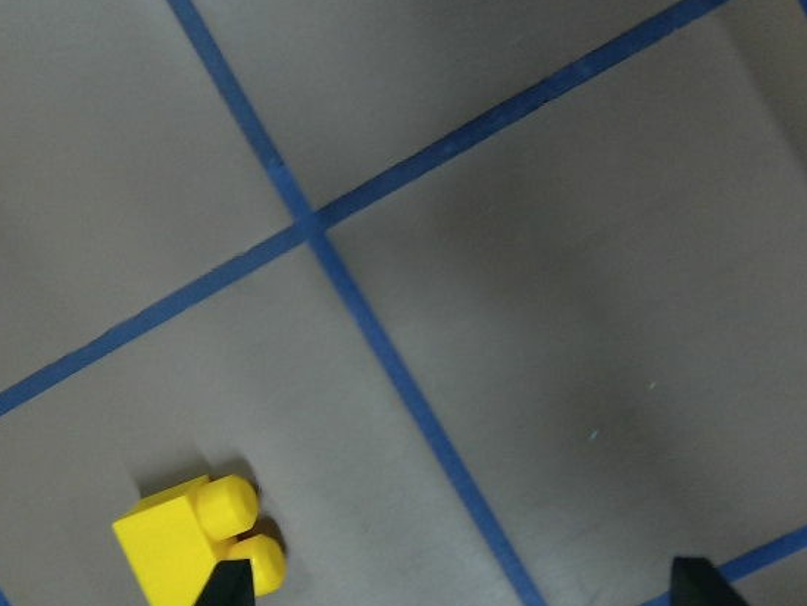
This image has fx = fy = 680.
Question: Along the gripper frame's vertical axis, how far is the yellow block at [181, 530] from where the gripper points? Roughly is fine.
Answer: 5 cm down.

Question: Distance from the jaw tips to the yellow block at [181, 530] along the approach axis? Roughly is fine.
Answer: 14 cm.

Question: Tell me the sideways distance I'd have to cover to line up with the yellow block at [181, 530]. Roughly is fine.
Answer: 12 cm left.

